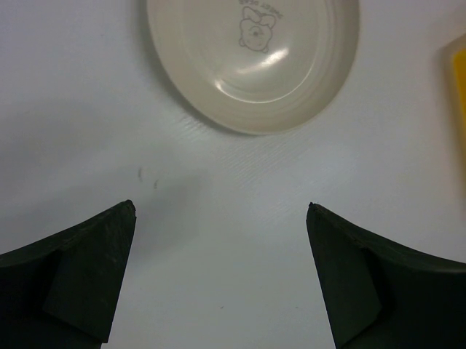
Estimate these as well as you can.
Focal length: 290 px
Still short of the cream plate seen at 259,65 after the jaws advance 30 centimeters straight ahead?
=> No.
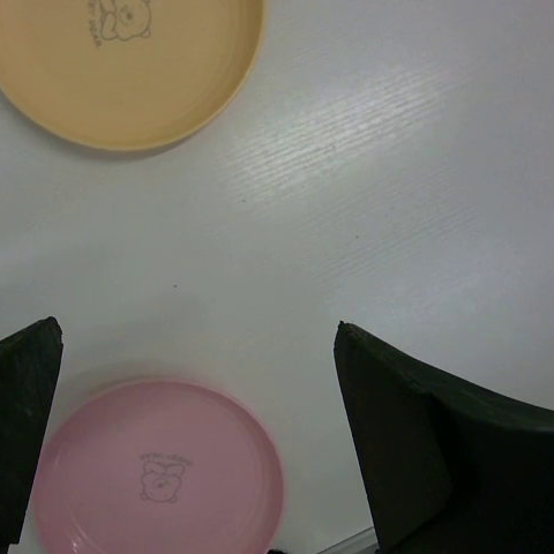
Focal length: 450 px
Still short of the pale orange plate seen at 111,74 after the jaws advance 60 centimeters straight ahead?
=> No.
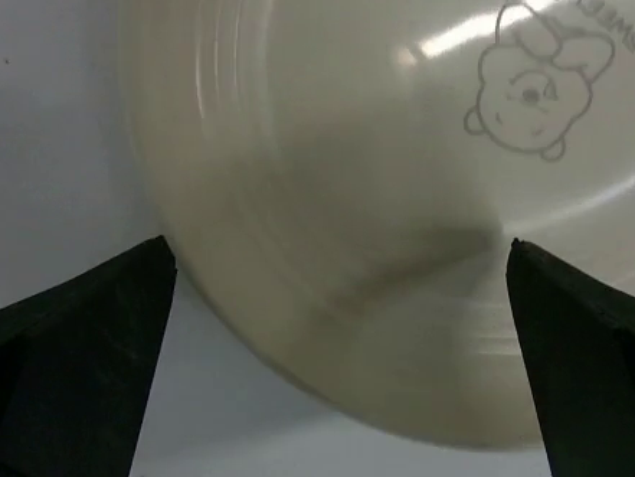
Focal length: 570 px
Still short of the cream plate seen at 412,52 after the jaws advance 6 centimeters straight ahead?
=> No.
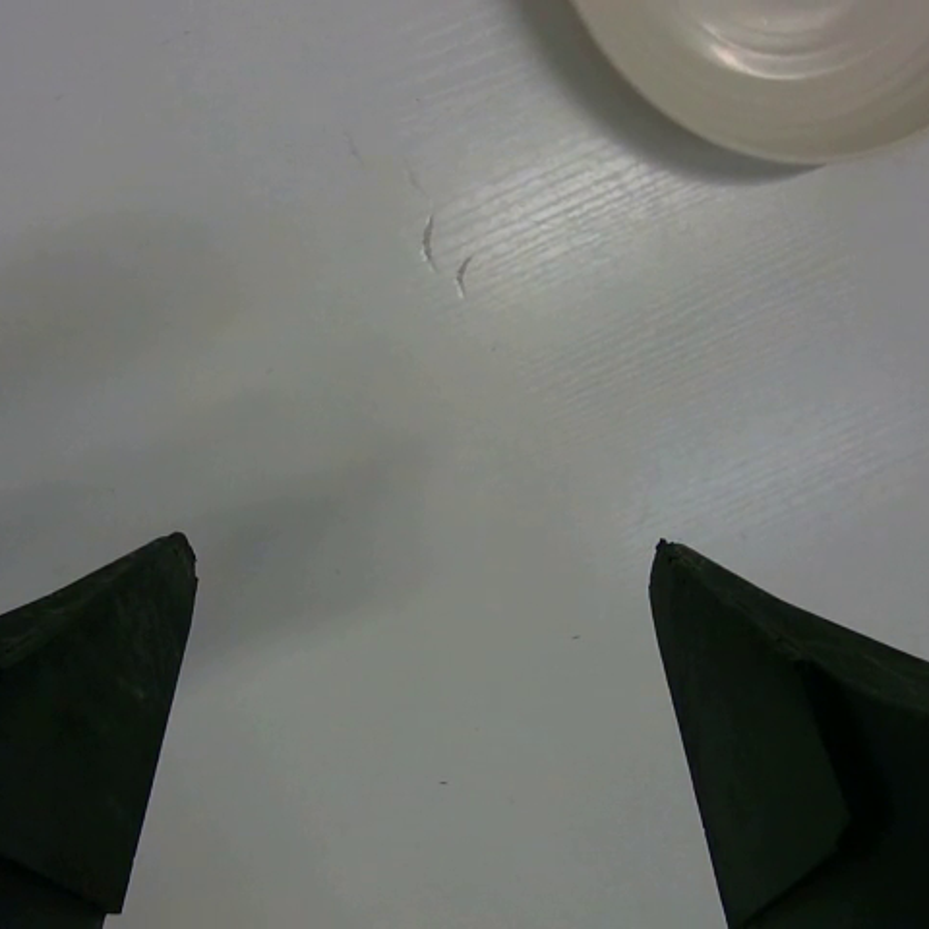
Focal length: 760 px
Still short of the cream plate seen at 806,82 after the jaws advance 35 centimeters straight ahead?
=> No.
